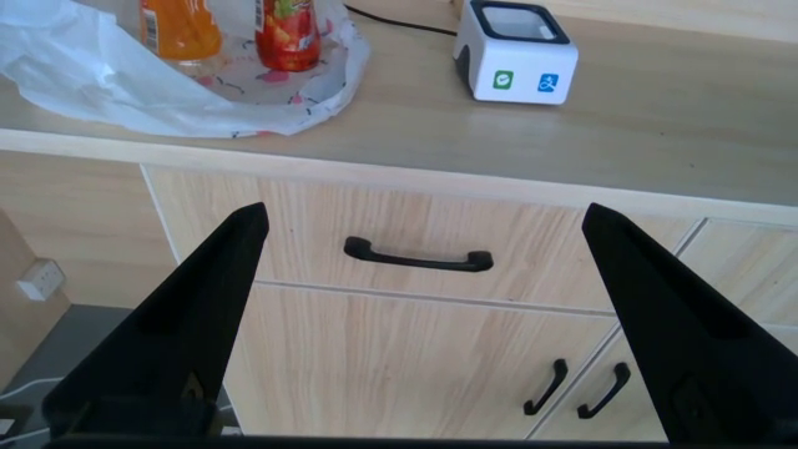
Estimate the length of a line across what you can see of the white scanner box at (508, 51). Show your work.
Real span ~ 12.3 cm
Edge pixels: (455, 48), (577, 56)
Span in pixels = sqrt((577 - 455)**2 + (56 - 48)**2) = 122 px
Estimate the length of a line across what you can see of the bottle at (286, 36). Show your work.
Real span ~ 6.0 cm
Edge pixels: (256, 36), (319, 36)
Span in pixels = 319 - 256 = 63 px
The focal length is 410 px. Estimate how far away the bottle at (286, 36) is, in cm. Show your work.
Depth = focal length * real span / span in pixels = 410 * 6.0 / 63 = 39.0 cm
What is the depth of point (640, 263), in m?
0.099
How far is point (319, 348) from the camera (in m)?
0.472
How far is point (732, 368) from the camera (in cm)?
7.3
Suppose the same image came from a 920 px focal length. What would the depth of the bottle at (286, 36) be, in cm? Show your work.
Depth = focal length * real span / span in pixels = 920 * 6.0 / 63 = 87.6 cm
